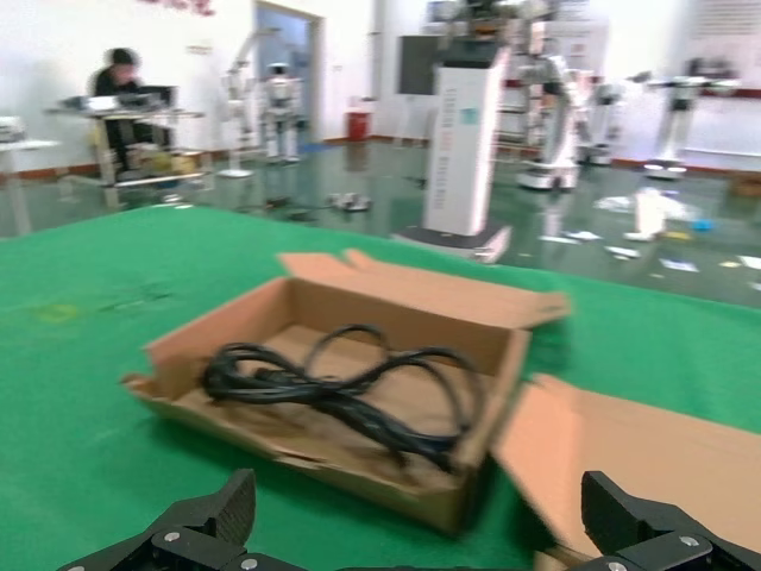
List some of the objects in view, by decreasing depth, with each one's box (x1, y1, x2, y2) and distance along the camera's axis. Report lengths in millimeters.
1. red bin: [347, 111, 371, 142], 7114 mm
2. white robot: [579, 71, 650, 167], 6224 mm
3. white robot: [262, 63, 302, 163], 5922 mm
4. white robot: [644, 75, 740, 181], 5817 mm
5. white robot: [517, 55, 586, 192], 5295 mm
6. white desk: [0, 139, 59, 236], 3867 mm
7. white robot: [394, 0, 552, 263], 2287 mm
8. cardboard box: [125, 251, 568, 533], 425 mm
9. black cable: [201, 325, 484, 473], 370 mm
10. cardboard box: [493, 376, 761, 566], 312 mm

